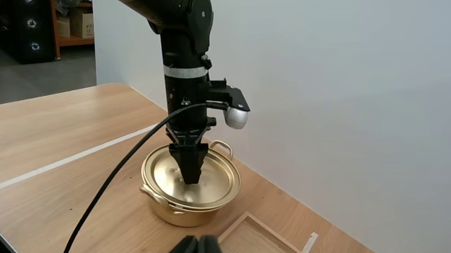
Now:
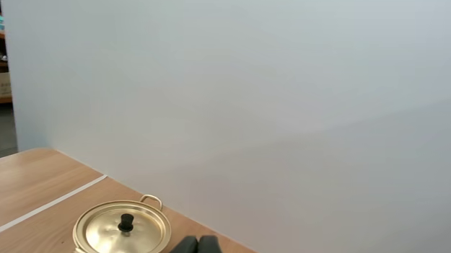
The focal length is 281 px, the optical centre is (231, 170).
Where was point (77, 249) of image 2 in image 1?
[145, 185]
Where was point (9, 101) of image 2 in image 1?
[92, 42]
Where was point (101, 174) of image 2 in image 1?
hidden
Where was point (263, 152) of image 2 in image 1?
[360, 106]
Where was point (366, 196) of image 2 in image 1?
out of view
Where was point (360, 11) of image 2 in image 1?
out of view
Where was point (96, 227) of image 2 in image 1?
[164, 167]
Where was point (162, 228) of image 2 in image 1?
[231, 178]
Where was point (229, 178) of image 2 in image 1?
[311, 133]
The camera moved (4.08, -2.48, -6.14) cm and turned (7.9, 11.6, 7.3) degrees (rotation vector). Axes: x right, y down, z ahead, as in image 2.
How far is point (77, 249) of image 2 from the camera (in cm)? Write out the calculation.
In image 1: (145, 185)
Lens distortion: small
With the camera's turn undone = (145, 185) rotated by (-7.9, -11.6, -7.3) degrees = (81, 244)
Disparity in y = 244 − 249 = -5 px, too small to triangulate
Estimated depth ≈ 43.4 cm
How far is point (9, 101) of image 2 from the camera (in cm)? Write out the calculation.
In image 1: (92, 42)
Lens distortion: small
With the camera's turn undone = (92, 42) rotated by (-7.9, -11.6, -7.3) degrees = (7, 96)
Disparity in y = 96 − 101 = -5 px, too small to triangulate
Estimated depth ≈ 212.1 cm
